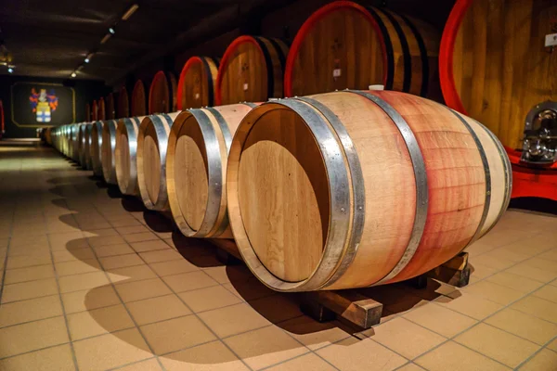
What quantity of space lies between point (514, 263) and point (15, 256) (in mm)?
3151

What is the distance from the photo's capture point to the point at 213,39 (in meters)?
6.89

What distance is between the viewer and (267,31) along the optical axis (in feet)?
17.4

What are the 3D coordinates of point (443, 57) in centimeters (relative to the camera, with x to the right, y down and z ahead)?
(109, -85, 261)

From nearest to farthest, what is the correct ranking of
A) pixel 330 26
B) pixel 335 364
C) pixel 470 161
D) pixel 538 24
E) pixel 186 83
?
pixel 335 364
pixel 470 161
pixel 538 24
pixel 330 26
pixel 186 83

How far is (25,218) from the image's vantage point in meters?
3.64

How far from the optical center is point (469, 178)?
65.4 inches

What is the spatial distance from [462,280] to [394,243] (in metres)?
0.84

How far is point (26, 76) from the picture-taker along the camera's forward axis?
20.8 metres

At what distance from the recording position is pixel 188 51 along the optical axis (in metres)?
7.88

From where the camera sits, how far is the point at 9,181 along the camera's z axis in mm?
5895

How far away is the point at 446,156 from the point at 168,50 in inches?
325

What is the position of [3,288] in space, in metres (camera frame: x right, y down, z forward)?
(-1.44, 0.54, 2.07)

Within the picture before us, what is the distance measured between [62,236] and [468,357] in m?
2.90

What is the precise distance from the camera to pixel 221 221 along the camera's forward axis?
2311mm

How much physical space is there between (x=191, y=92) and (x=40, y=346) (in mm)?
4420

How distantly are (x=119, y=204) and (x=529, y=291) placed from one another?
12.6 ft

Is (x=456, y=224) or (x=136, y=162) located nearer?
(x=456, y=224)

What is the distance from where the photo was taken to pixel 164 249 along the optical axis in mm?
2781

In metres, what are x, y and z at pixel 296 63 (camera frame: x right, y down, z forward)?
(0.16, -1.09, 3.54)

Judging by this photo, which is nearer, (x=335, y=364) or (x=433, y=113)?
(x=335, y=364)

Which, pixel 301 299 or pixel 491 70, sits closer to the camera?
pixel 301 299

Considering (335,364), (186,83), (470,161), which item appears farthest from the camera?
(186,83)
